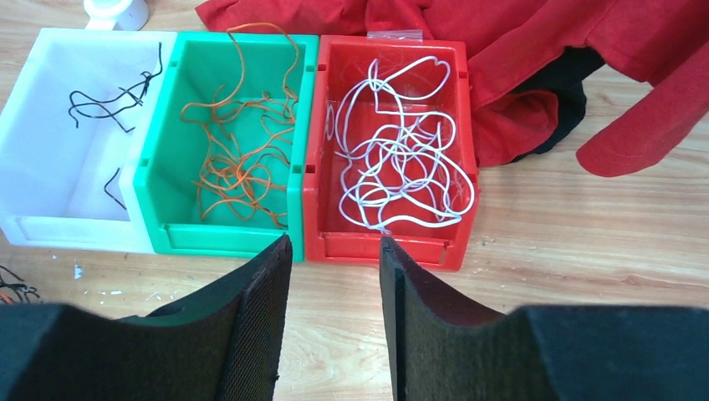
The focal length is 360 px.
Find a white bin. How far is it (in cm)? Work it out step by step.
Position in the image: (63, 159)
Edges: (77, 248), (91, 30)
Apparent size = √((91 - 77)² + (248 - 30)²) = 218 px
True size ≈ 18.4 cm
Distance from the camera = focal length · true size / apparent size = 360 · 18.4 / 218 = 30.4 cm
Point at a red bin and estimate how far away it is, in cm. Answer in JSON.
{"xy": [340, 241], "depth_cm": 27.1}
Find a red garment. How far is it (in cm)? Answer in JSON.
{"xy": [648, 33], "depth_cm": 18.1}
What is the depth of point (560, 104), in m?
0.336
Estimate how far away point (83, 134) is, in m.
0.342
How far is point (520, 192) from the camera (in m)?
0.328
